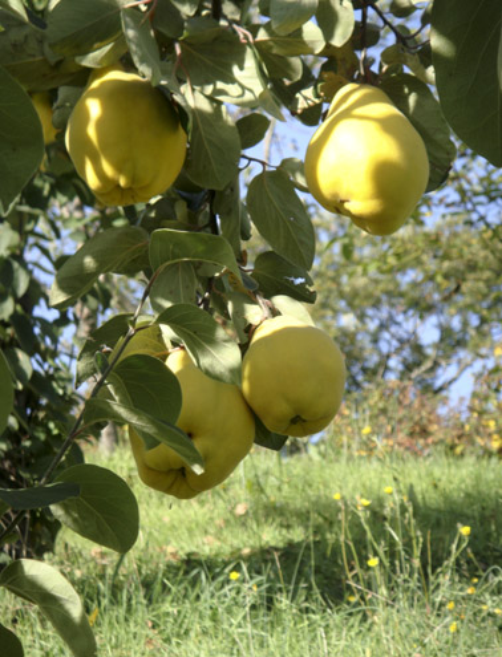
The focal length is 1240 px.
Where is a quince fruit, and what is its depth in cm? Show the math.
Location: (367, 161)
Opposite edges: (348, 84), (385, 234)
Apparent size = √((385 - 348)² + (234 - 84)²) = 154 px
Real size ≈ 10.6 cm
Distance = focal length · real size / apparent size = 1240 · 10.6 / 154 = 85.4 cm
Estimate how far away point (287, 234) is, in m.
0.977
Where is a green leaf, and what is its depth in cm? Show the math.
Location: (145, 428)
Opposite edges: (88, 401), (202, 459)
Apparent size = √((202 - 88)² + (459 - 401)²) = 128 px
Real size ≈ 8.2 cm
Distance = focal length · real size / apparent size = 1240 · 8.2 / 128 = 79.4 cm
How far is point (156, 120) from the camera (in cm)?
88.6
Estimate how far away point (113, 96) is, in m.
0.875
